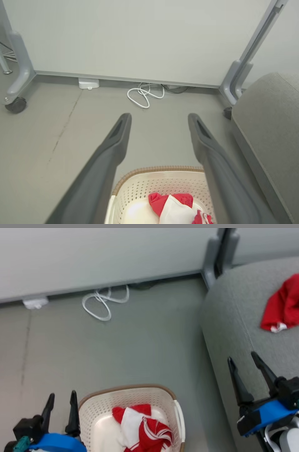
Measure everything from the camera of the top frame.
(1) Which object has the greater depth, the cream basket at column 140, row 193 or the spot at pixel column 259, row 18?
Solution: The spot at pixel column 259, row 18.
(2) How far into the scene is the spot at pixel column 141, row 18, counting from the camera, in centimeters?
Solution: 55.8 cm.
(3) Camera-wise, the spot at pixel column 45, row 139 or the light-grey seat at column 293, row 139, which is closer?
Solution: The light-grey seat at column 293, row 139.
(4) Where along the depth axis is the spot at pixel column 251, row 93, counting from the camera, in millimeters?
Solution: 493 mm.
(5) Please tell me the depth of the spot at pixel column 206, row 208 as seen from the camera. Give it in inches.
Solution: 16.3 in.
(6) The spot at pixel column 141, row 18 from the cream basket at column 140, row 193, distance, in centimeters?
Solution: 58.1 cm.
